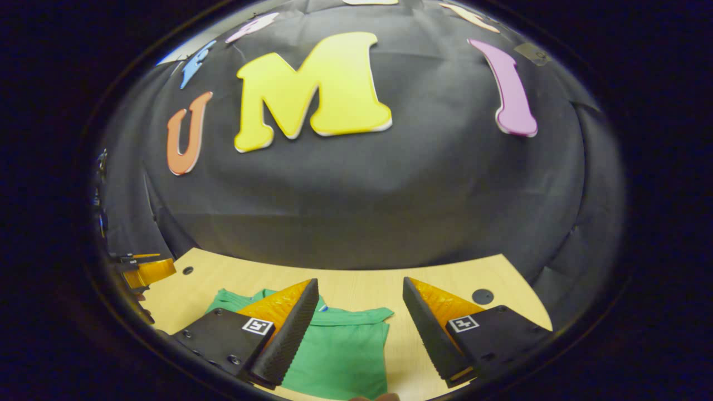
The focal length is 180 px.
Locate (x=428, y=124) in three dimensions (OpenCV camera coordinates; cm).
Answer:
(12.5, -16.3, 27.0)

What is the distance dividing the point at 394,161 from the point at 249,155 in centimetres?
30.6

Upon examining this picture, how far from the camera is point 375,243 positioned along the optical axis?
377mm

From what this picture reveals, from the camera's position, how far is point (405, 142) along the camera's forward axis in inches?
11.33

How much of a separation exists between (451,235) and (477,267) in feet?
0.469

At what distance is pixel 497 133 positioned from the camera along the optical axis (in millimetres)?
250

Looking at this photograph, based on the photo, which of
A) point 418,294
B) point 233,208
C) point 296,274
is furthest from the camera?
point 296,274

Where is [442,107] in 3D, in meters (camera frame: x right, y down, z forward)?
(0.156, -0.204, 0.252)

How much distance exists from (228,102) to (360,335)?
64.5 centimetres

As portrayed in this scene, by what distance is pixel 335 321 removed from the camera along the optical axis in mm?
265

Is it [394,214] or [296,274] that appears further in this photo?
[296,274]

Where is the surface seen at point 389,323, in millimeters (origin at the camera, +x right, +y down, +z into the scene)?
(58, 247, 256)

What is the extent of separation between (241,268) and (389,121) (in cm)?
56.4

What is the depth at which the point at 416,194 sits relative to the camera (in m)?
0.320

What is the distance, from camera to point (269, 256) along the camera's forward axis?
0.424 m

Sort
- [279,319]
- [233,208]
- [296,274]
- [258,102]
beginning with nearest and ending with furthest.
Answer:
[279,319]
[258,102]
[233,208]
[296,274]

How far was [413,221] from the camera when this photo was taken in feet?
1.137

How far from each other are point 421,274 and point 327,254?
0.232 meters

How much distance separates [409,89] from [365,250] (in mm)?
390

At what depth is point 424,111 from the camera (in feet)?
0.859

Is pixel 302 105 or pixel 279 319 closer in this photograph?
pixel 279 319

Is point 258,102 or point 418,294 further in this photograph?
point 258,102

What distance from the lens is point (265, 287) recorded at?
1.147 feet
